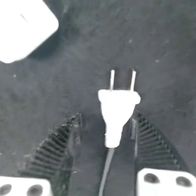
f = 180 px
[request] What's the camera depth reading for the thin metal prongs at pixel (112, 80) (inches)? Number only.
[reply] 4.4
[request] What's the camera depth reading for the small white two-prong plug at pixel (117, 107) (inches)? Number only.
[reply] 4.4
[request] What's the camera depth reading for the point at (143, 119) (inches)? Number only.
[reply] 4.6
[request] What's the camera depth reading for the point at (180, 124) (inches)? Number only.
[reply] 5.4
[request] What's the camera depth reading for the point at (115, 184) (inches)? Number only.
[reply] 5.9
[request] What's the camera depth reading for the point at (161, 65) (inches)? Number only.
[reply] 4.6
